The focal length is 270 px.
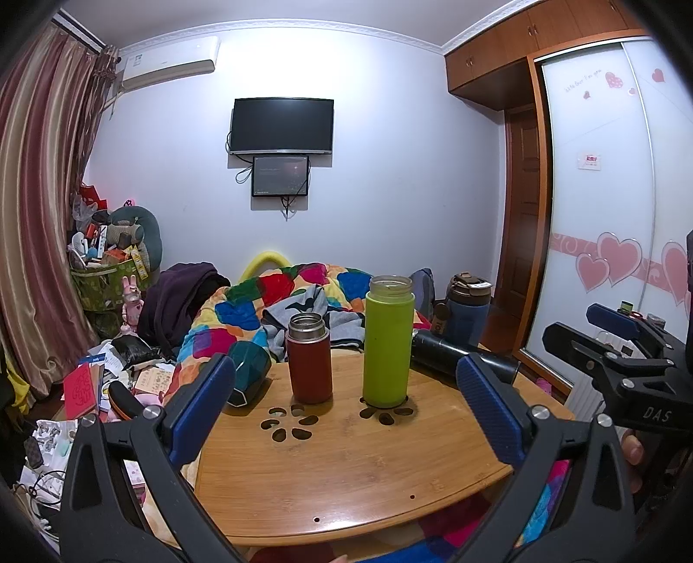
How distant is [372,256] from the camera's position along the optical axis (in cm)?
217.5

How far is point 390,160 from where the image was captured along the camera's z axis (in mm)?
1980

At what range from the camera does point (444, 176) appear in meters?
2.132

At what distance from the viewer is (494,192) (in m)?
2.323

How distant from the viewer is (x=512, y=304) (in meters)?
2.284

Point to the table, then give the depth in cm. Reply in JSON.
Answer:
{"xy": [346, 476], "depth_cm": 23.5}

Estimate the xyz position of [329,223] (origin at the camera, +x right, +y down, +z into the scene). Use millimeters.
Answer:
(-129, -445, 2009)

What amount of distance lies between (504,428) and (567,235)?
1631 millimetres

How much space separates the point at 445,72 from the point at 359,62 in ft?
2.897

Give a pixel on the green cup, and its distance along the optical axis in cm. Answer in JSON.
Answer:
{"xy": [386, 341], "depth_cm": 32.3}

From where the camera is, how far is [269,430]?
302mm

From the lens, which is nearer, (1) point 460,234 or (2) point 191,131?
(2) point 191,131

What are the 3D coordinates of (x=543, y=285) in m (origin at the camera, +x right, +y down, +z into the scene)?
(1.217, 0.027, 1.321)

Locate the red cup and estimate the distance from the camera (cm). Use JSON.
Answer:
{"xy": [309, 359], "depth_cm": 33.6}

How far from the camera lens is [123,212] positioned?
1.434 m

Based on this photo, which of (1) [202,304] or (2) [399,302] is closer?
(2) [399,302]

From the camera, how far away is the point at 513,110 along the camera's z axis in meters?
1.881

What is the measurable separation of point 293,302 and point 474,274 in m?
2.192

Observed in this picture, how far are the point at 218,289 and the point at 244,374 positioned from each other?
81.8 cm

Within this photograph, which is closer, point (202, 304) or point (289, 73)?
point (202, 304)
